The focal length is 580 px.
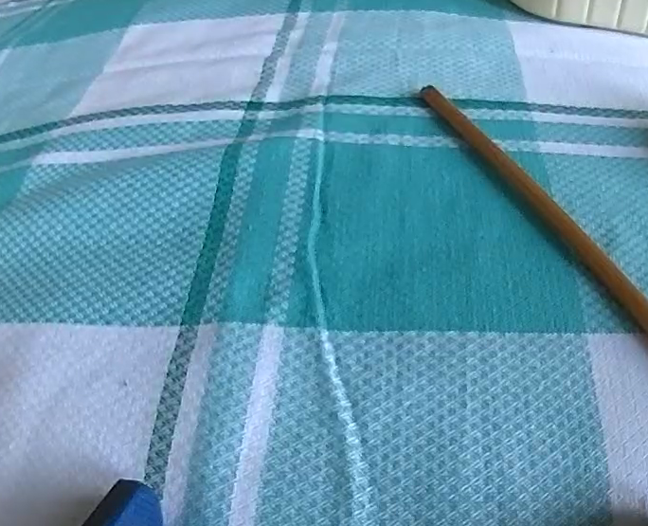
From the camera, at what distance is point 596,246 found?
143 millimetres

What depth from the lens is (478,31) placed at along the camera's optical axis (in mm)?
232

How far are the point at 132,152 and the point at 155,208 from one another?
0.112ft

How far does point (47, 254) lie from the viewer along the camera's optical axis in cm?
16.4

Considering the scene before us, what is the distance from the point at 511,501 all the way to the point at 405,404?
31 mm

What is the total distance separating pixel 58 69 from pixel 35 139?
0.059m

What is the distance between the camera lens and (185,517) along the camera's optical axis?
0.109 m

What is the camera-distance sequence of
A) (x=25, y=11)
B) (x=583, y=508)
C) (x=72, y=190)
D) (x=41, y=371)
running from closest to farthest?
(x=583, y=508), (x=41, y=371), (x=72, y=190), (x=25, y=11)

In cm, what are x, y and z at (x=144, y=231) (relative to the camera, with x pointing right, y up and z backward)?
(-5.3, 1.0, -16.6)

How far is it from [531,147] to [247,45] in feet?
0.419

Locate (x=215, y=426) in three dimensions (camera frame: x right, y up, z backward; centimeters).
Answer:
(-2.4, -3.5, -12.2)

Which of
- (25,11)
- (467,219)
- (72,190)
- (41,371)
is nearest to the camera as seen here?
(41,371)

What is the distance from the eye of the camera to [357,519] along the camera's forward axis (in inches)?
4.17

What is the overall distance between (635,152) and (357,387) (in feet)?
0.412

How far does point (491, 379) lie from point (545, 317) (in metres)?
0.023

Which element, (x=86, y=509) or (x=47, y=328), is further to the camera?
(x=47, y=328)

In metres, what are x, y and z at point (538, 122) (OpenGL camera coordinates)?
(0.071, 0.049, -0.185)

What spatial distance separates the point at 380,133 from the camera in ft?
0.609

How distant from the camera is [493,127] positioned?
0.184 m

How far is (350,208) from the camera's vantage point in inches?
6.43

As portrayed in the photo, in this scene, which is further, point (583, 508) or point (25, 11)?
point (25, 11)

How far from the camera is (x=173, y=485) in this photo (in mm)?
114

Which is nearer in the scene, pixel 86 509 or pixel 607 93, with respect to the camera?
pixel 86 509
